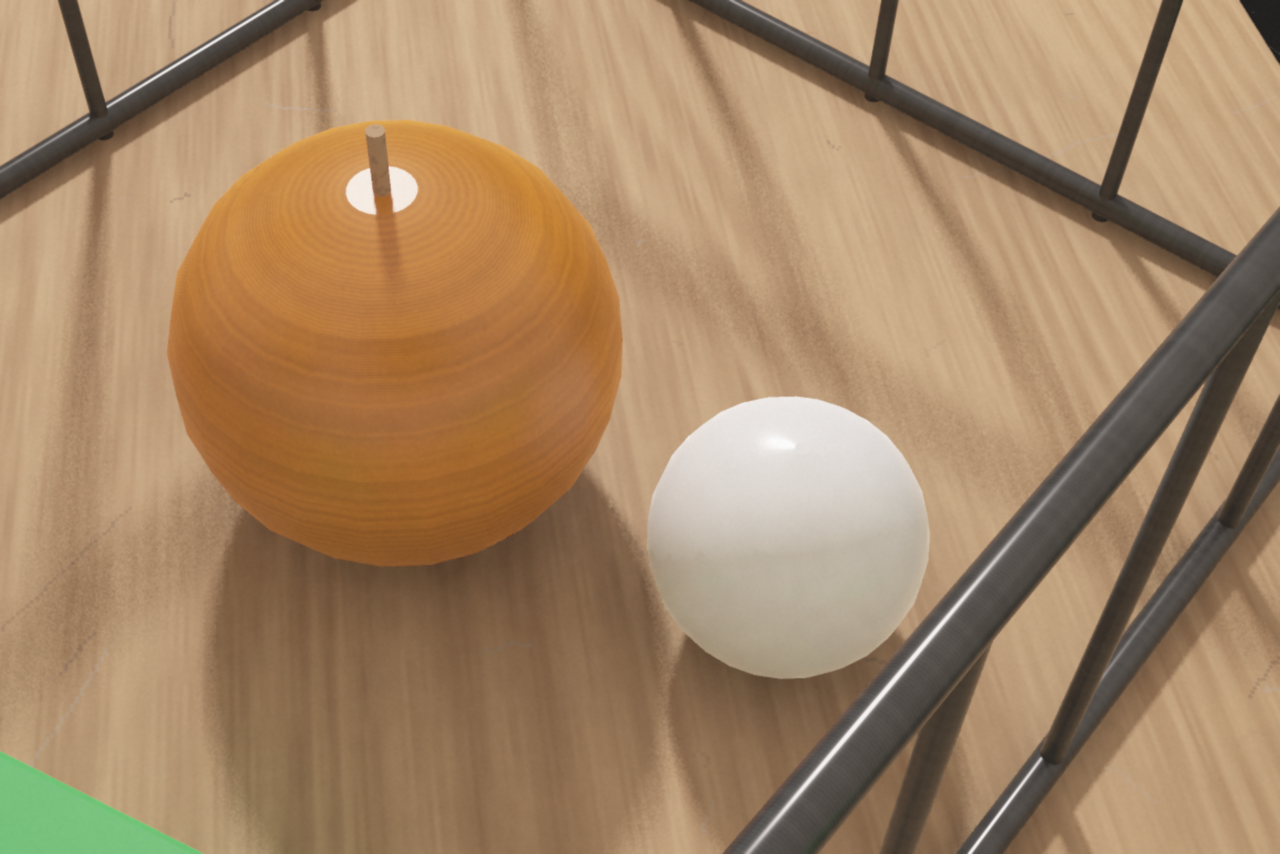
Tell me the distance from the viewpoint to the ball near (788, 537). No need to be exact. Use a full sentence.
Answer: The ball near (788, 537) has a depth from the camera of 22 cm.
Tell me the distance from the viewpoint to the point at (175, 418). No need to be exact. Use a full sentence.
Answer: The point at (175, 418) lies at roughly 27 cm from the camera.
What's the camera's distance to the point at (161, 245)? No need to be exact. Use a full sentence.
Answer: The camera depth at the point at (161, 245) is 30 cm.
distance camera the point at (531, 80)
No need to be exact. Use a full sentence.
Answer: By my estimate, the point at (531, 80) is 33 cm from the camera.
Could you figure out which of the point at (934, 851) and the point at (61, 811) is farther away? Use a full sentence.
Answer: Ranking the point at (934, 851) and the point at (61, 811) by depth, the farther comes out as the point at (934, 851).
distance the ball near (788, 537) and the point at (809, 773)
No need to be exact. Reply in plain English.
Answer: Straight-line distance, the ball near (788, 537) to the point at (809, 773): 10 cm.
What distance is there between the point at (161, 245) and the point at (61, 811)? No need to be exact. Use a full sentence.
Answer: The point at (61, 811) lies at a distance from the point at (161, 245) of about 14 cm.
At what distance from the camera does the point at (324, 399) appear? No need to be exact. Use a full sentence.
Answer: Relative to the camera, the point at (324, 399) sits at a depth of 21 cm.
